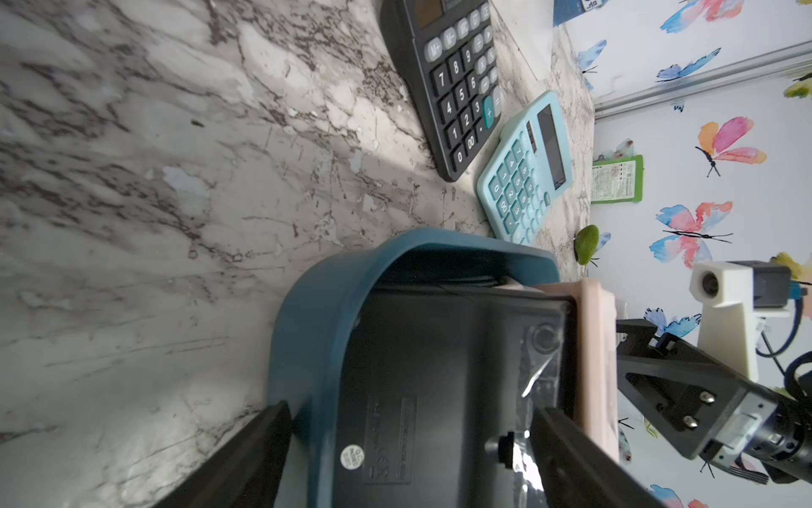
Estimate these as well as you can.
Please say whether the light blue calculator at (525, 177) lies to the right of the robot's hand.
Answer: Yes
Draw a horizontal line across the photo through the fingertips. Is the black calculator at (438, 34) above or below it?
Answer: The black calculator at (438, 34) appears above the fingertips in the photo.
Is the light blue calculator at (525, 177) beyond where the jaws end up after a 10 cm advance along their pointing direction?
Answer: Yes
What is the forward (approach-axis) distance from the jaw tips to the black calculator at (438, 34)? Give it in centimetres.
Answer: Close to 15.6 cm.
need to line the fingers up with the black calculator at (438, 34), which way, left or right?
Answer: I'd say right.
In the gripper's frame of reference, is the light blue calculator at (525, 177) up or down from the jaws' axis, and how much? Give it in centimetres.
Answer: Go 2.6 cm up.
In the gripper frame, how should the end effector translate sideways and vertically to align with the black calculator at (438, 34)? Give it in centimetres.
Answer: Shift 1.8 cm right and 12.5 cm up.
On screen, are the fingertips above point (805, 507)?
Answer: Yes.
